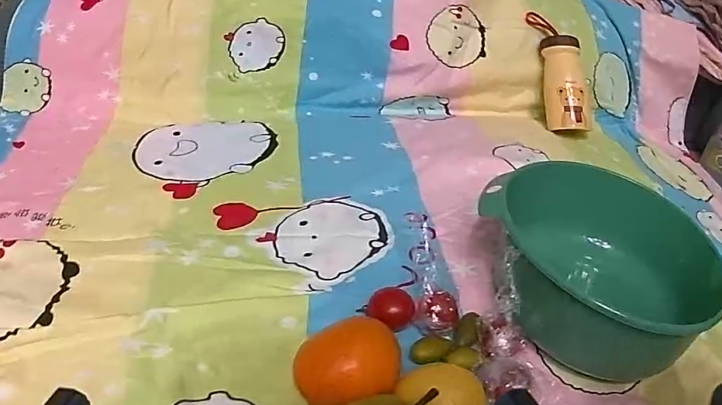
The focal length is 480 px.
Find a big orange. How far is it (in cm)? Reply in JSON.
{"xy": [350, 361], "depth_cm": 25.9}
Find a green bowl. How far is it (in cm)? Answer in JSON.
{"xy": [616, 277], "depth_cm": 36.7}
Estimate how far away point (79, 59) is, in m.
0.570
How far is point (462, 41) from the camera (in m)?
0.589
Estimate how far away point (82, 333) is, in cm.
32.6
